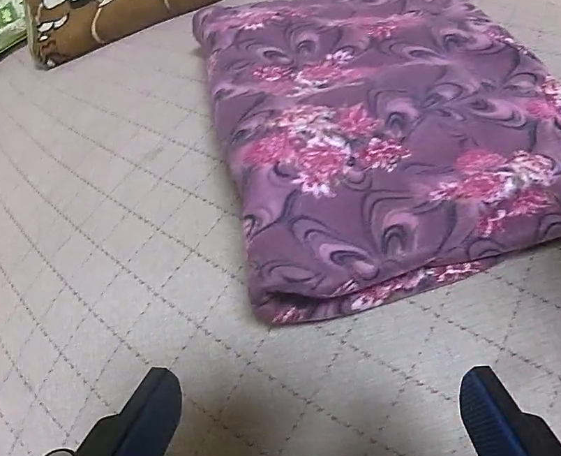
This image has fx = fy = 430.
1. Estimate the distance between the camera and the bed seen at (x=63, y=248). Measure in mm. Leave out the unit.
290
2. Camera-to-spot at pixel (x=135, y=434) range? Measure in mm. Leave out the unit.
82
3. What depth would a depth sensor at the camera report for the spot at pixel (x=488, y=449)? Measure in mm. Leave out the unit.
80
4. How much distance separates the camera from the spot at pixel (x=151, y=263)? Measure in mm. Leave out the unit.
258
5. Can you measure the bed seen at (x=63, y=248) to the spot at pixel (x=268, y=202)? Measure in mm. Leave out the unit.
181
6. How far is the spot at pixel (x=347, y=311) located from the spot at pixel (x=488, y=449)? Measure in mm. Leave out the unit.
121
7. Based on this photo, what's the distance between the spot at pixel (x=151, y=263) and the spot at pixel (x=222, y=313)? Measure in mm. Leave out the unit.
65
